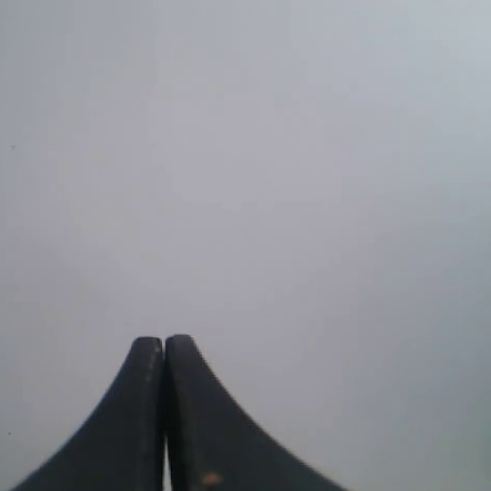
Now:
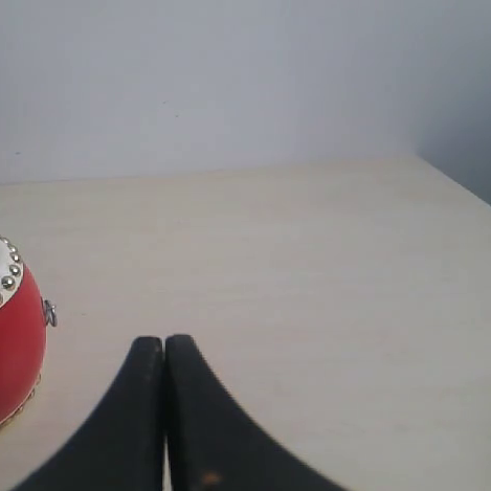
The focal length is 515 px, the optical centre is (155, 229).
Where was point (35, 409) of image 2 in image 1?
out of view
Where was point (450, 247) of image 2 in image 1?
out of view
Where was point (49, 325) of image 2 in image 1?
out of view
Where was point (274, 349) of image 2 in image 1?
out of view
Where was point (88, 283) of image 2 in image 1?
out of view
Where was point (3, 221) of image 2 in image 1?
out of view
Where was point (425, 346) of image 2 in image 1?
out of view
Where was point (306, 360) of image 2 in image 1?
out of view
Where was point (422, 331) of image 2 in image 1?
out of view
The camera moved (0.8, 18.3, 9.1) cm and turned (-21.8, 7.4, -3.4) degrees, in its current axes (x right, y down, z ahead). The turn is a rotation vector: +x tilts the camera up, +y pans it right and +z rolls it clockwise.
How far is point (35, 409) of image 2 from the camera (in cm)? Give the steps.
In image 1: out of view, so can't triangulate
Estimated depth ~ 36.1 cm
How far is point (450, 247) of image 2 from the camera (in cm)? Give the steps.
In image 1: out of view, so can't triangulate
Estimated depth ~ 52.9 cm
